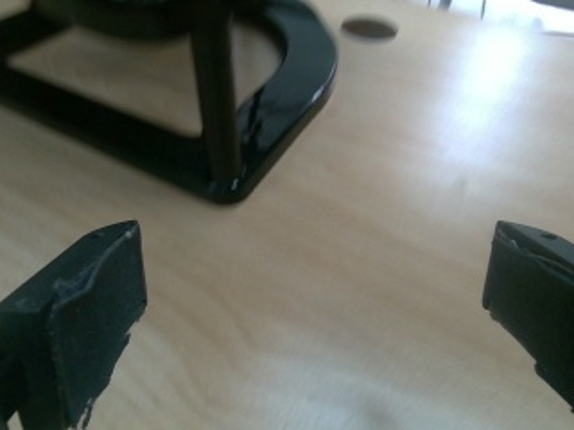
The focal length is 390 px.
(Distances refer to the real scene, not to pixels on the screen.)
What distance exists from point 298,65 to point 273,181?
10.3 centimetres

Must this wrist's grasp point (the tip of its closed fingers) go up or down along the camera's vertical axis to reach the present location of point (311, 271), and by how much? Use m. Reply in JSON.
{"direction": "down", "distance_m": 0.019}

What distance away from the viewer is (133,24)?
0.474 ft

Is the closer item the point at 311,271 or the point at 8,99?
the point at 311,271

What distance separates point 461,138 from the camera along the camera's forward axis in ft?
0.806

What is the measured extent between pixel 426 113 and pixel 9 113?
26.6cm

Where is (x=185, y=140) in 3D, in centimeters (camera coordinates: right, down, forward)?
(-5.6, -4.1, 21.6)

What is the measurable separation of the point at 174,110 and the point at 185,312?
14.2 centimetres

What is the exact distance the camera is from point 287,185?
0.692 ft

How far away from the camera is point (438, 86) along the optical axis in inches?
11.22

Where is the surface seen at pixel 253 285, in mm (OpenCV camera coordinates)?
(-15, 31, 170)

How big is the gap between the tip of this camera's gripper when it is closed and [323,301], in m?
0.063

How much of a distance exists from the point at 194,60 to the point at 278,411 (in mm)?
139

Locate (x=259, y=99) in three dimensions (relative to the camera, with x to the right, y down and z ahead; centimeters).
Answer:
(-1.7, -7.2, 24.2)

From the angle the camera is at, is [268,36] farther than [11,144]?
Yes

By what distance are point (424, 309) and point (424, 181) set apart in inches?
3.15

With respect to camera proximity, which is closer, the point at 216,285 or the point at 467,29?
the point at 216,285

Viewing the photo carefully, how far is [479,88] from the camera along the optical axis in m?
0.285

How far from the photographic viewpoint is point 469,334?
0.528 ft

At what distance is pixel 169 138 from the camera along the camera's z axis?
0.708 feet

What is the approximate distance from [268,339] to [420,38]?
29.4cm

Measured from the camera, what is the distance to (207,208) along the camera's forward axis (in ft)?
0.648

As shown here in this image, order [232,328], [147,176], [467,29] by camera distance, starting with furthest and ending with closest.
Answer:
[467,29]
[147,176]
[232,328]

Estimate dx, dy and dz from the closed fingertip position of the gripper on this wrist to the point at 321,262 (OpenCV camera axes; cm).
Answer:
(0.9, 1.5, 6.7)

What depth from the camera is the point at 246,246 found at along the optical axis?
0.602 feet

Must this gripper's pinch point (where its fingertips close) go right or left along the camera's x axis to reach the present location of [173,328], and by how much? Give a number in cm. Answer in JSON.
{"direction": "left", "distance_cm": 5.3}

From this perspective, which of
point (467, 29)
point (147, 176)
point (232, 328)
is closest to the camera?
point (232, 328)
